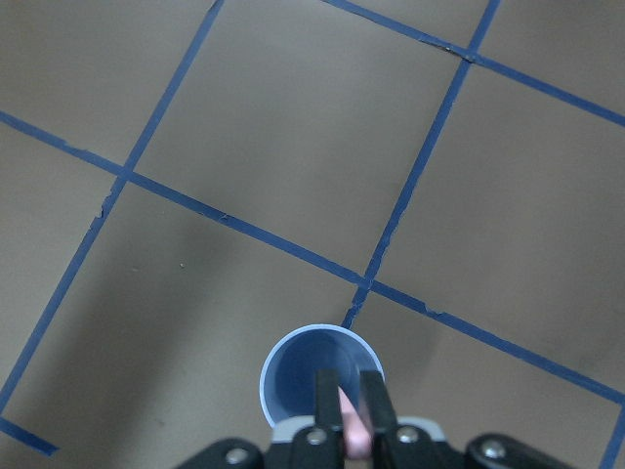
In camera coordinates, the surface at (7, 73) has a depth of 0.430 metres.
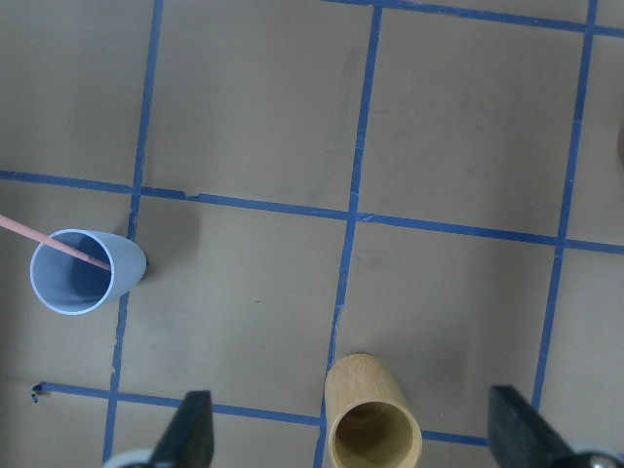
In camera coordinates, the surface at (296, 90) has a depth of 0.503 metres.
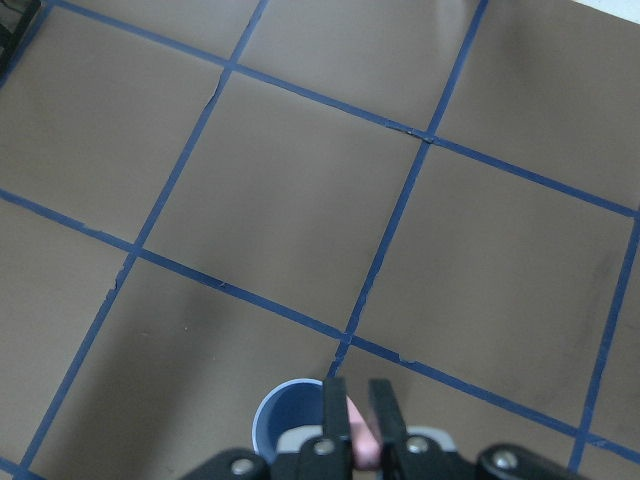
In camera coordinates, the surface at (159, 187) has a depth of 0.507 metres.
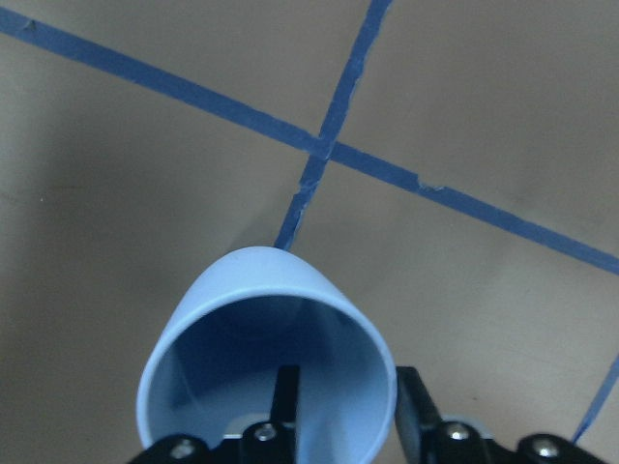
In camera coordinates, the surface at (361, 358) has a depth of 0.167 metres.
